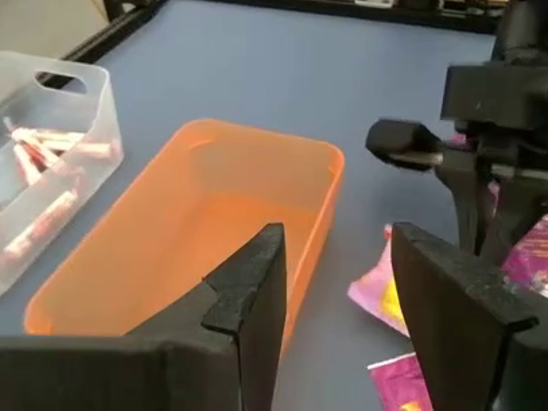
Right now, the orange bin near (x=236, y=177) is 0.247 metres from the gripper tips.
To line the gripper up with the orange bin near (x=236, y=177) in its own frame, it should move 0.058 metres to the left and 0.068 metres down.
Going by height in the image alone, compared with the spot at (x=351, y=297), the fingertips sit higher.
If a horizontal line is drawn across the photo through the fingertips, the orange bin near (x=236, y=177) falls above it.
